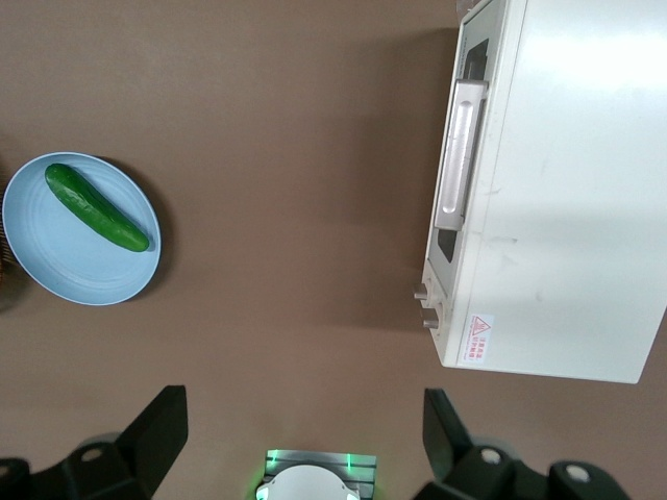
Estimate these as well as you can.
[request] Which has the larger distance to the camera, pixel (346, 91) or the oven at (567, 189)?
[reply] Pixel (346, 91).
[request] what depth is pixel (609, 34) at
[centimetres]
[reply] 31.0 cm.
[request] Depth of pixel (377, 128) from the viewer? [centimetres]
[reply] 53.7 cm.
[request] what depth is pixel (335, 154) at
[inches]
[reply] 21.6 in.
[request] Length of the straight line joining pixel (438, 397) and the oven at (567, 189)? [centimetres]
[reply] 29.7 cm.
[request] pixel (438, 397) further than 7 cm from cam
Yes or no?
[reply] Yes.
